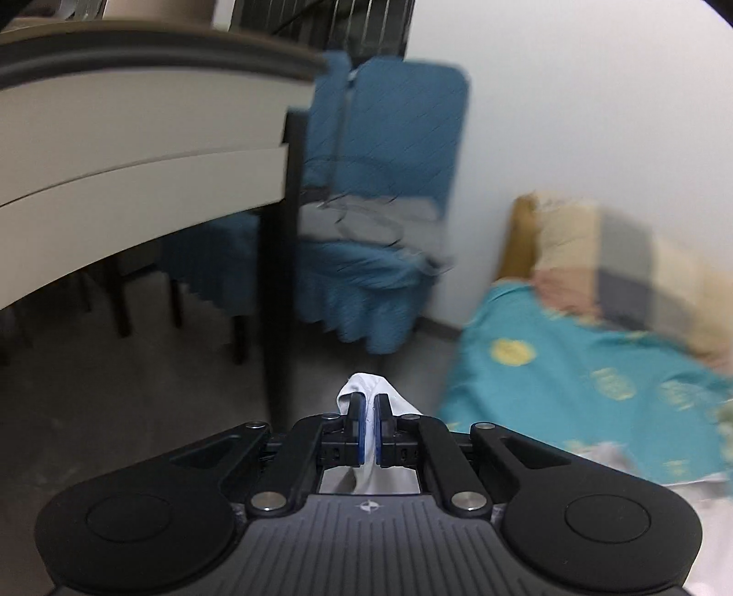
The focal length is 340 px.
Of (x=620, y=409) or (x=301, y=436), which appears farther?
(x=620, y=409)

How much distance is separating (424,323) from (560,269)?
57.5 cm

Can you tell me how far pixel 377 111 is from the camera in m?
0.885

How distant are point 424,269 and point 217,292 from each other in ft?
1.704

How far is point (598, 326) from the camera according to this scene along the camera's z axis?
0.553 meters

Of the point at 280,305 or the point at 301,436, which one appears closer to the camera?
the point at 301,436

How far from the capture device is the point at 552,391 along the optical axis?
1.326 ft

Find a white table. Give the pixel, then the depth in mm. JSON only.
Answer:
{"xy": [114, 151], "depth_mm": 190}

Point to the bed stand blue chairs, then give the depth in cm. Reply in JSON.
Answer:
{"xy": [405, 130], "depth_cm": 88.5}

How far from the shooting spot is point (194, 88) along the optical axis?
0.224m

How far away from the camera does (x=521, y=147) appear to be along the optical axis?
2.665 ft

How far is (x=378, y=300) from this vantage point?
73.6cm

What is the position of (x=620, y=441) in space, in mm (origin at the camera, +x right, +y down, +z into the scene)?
(321, 156, 331)

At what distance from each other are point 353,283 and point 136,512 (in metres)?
0.690

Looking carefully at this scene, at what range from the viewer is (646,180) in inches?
26.12

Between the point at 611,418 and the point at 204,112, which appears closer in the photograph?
the point at 204,112

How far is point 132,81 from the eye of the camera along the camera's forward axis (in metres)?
0.166

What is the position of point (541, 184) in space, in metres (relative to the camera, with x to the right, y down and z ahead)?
(0.485, -0.382, 0.827)

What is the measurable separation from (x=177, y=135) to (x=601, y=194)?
986 millimetres
